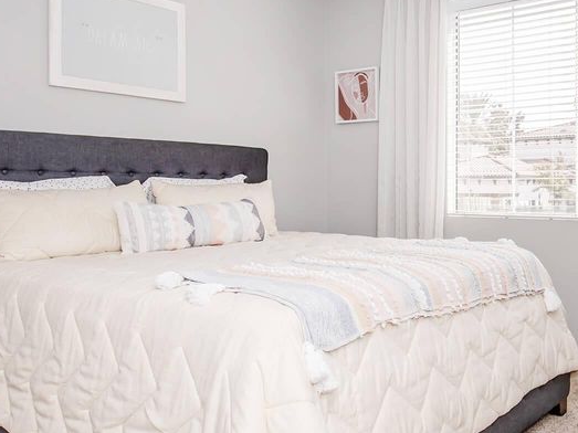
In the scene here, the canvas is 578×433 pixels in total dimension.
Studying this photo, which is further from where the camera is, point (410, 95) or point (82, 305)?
point (410, 95)

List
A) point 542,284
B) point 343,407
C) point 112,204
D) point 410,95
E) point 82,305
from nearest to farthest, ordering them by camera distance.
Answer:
point 343,407, point 82,305, point 542,284, point 112,204, point 410,95

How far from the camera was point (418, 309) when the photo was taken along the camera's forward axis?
194 centimetres

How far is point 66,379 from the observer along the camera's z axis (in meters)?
2.10

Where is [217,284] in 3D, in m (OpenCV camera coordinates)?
(-0.19, 0.19, 1.88)

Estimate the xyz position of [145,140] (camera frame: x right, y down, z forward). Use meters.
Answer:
(-0.77, -0.44, 3.72)

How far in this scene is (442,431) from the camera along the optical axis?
1964 mm

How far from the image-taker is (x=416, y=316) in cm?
193

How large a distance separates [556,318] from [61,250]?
2.18 m

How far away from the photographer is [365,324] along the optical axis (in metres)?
1.75

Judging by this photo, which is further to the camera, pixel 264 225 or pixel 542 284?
pixel 264 225

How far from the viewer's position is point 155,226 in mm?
3066

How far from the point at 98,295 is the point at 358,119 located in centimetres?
294

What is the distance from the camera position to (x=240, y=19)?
428 cm

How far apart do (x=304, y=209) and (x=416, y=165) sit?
3.31 ft

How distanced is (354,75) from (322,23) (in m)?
0.55

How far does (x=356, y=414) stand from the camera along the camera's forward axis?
1.68 metres

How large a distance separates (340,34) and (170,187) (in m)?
2.08

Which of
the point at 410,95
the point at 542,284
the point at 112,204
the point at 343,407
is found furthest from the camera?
the point at 410,95

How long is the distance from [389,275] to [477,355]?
1.54 ft

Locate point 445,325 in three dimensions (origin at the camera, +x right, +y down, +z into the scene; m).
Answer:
(0.54, 0.37, 2.05)

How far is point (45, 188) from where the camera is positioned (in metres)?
3.20
